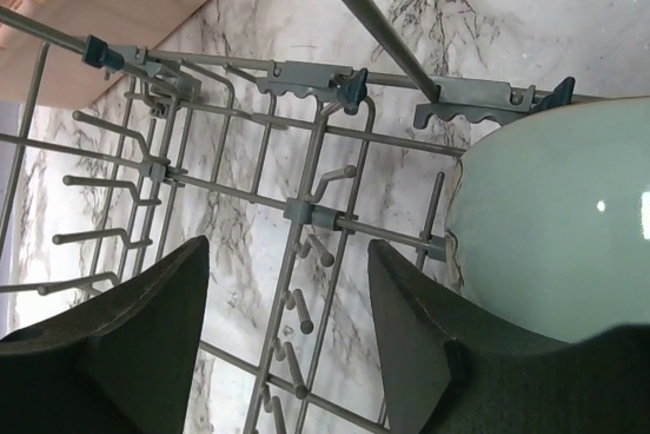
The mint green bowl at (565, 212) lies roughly 8.1 centimeters from the fingertips.
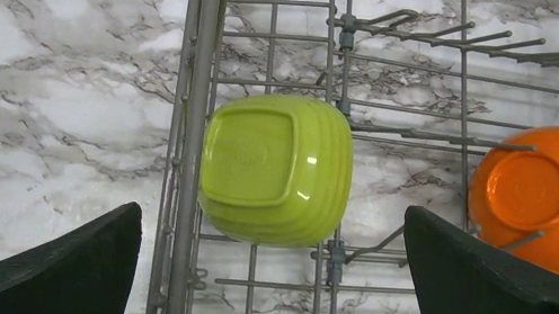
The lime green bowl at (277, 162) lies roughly 10.9 centimeters from the fingertips.
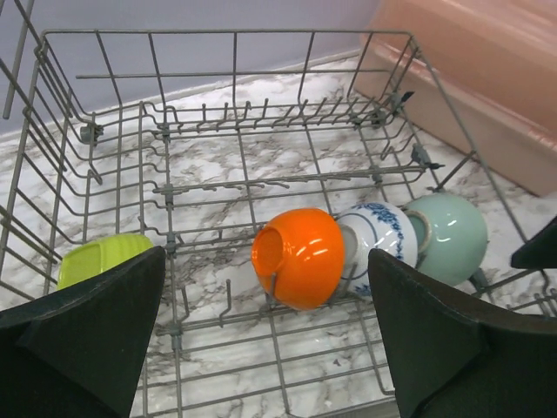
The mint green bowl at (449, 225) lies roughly 29.8 centimeters from the fingertips.
